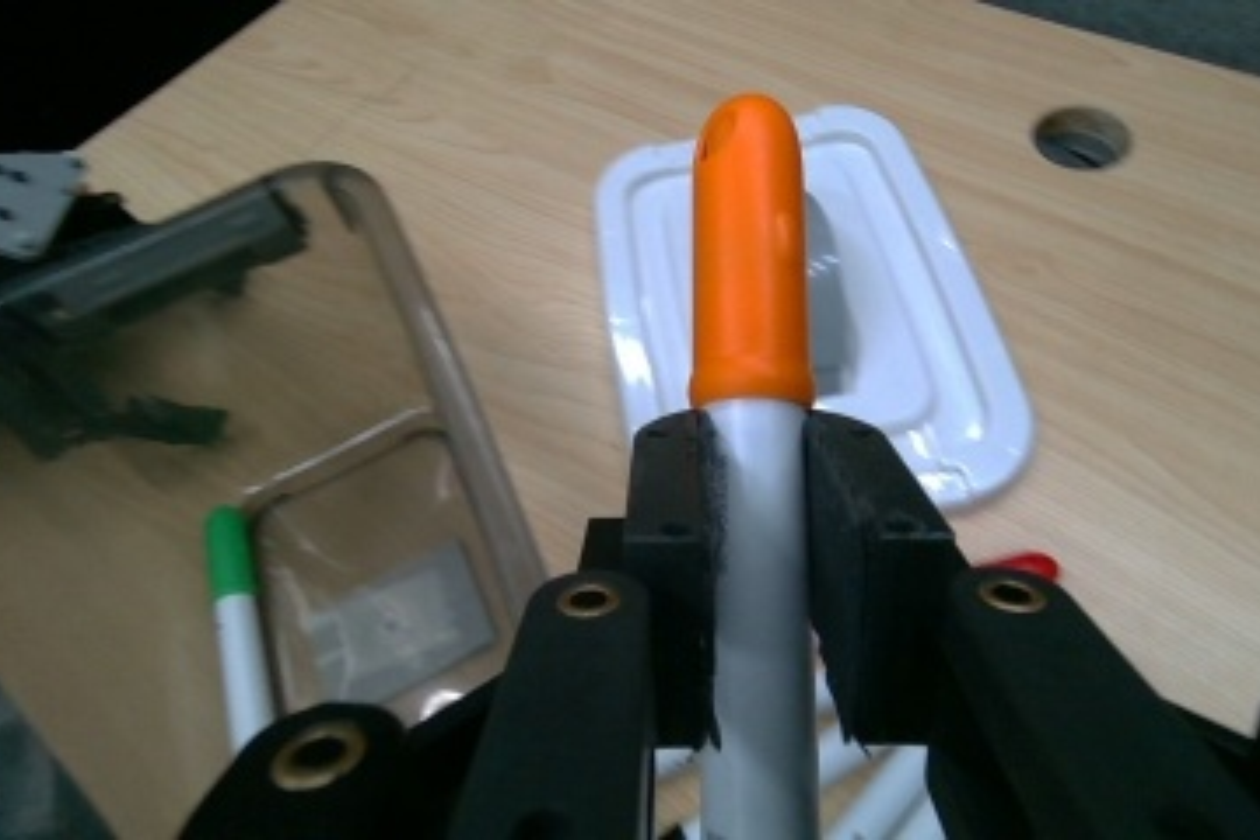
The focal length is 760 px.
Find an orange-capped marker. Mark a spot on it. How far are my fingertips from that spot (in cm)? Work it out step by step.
Where the fingertips would meet: at (748, 464), depth ≈ 11.2 cm
Orange-capped marker: at (754, 316), depth ≈ 9.9 cm
Forward = object depth - fingertip depth = 9.9 - 11.2 = -1.3 cm
Right of the fingertips ≈ 0.0 cm
Down from the fingertips ≈ -2.0 cm
Straight-line distance = sqrt(forward^2 + right^2 + down^2) = sqrt((-1.3)^2 + 0.0^2 + (-2.0)^2) = 2.4 cm
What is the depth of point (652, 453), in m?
0.09
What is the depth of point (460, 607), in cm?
31.4
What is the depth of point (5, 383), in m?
0.28
